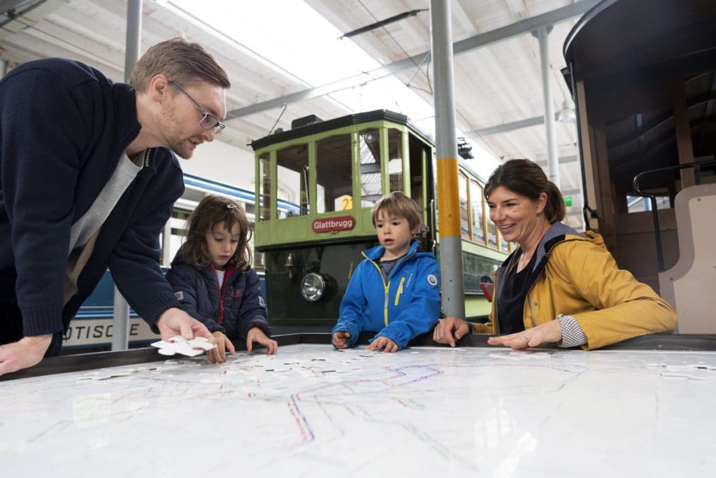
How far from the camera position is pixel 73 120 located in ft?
3.40

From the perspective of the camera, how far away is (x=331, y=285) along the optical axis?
3.29 m

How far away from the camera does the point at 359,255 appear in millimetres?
3271

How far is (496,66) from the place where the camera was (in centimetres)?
723

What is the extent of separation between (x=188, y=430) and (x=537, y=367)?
0.73 meters

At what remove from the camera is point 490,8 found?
579 cm

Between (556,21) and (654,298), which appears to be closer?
(654,298)

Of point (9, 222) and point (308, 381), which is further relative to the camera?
point (9, 222)

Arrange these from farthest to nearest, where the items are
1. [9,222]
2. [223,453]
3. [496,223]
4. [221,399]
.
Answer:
[496,223] > [9,222] > [221,399] > [223,453]

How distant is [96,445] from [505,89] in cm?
844

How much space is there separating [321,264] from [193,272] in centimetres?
170

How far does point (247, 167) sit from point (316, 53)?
14.7 ft

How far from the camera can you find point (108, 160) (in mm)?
1146

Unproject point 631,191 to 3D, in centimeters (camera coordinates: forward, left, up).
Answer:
(353, -210, 37)

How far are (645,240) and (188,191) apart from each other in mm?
3941

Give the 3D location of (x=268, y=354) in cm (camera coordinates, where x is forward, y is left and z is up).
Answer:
(143, 28, -36)

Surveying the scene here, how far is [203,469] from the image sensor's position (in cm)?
42

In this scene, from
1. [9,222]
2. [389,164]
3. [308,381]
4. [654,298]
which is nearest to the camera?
[308,381]

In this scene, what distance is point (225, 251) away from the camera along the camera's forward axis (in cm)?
181

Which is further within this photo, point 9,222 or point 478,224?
point 478,224

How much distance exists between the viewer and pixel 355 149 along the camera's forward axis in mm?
3520

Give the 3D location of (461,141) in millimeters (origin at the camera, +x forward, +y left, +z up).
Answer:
(4910, -1112, 1041)

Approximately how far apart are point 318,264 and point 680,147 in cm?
241
